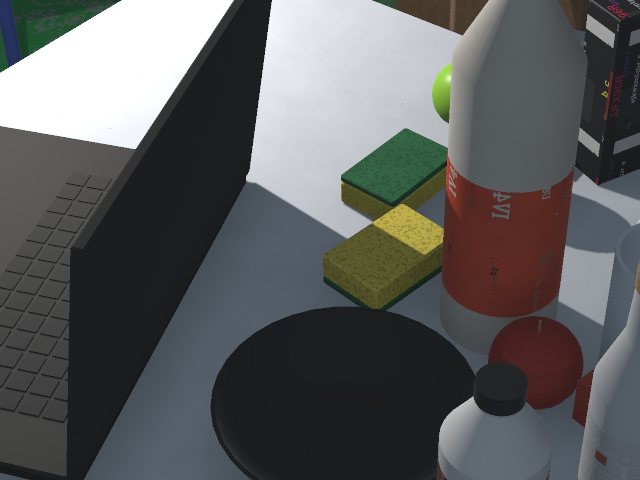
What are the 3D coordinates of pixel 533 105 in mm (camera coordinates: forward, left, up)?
(895, -135, 85)

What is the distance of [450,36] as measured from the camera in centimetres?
137.2

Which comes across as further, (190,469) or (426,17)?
(426,17)

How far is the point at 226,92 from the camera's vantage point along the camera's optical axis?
1.029m

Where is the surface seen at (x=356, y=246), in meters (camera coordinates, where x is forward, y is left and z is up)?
(1.095, -0.028, -0.005)

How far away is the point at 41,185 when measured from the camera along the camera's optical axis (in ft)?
3.897

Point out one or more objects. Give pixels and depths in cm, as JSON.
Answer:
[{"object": "sponge", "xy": [396, 175], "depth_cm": 116.2}, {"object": "laptop", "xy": [114, 250], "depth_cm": 86.1}]

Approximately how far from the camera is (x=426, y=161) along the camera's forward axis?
46.28 inches

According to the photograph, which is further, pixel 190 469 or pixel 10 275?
pixel 10 275

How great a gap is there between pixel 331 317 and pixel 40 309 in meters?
0.227

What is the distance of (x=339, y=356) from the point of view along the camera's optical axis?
1.018 meters

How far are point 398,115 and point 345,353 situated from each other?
1.070 feet

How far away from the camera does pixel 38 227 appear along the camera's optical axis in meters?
1.146

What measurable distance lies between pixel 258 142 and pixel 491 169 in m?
0.359

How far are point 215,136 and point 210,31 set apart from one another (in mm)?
375

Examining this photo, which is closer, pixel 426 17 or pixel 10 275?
pixel 10 275

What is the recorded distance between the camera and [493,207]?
3.126 ft

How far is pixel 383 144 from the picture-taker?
47.03 inches
